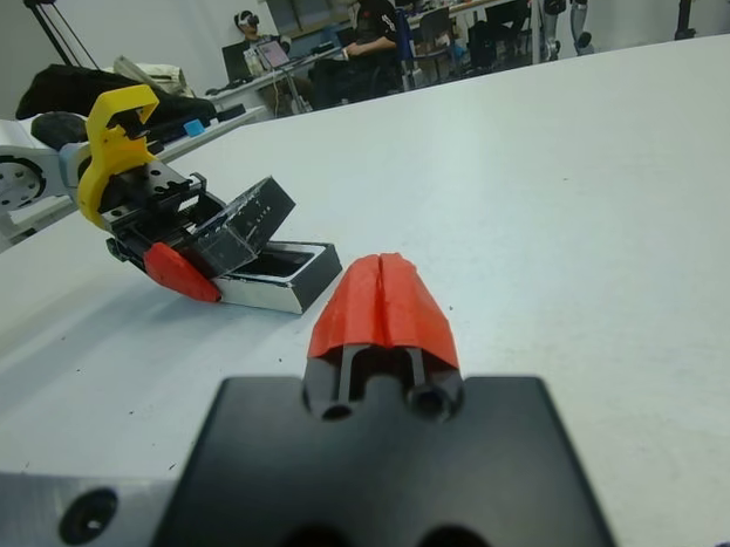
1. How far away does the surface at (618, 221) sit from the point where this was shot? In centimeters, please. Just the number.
18.3
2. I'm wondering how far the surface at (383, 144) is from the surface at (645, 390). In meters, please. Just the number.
0.395
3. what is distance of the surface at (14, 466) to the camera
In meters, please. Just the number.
0.173
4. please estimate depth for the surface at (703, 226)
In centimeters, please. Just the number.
16.1
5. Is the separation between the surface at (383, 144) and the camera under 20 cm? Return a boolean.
false
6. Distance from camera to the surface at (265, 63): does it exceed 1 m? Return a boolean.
true
